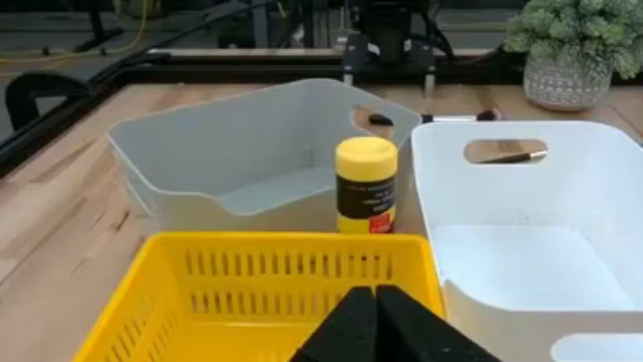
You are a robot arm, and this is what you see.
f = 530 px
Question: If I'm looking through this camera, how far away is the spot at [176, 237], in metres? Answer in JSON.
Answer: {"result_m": 0.290}

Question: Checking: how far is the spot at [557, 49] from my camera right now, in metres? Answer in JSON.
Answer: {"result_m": 0.559}

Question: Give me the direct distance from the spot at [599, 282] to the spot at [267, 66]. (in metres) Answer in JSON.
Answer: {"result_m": 0.549}

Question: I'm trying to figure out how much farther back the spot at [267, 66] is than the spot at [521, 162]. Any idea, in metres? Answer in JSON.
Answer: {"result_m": 0.384}

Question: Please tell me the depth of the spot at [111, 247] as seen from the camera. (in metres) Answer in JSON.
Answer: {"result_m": 0.390}

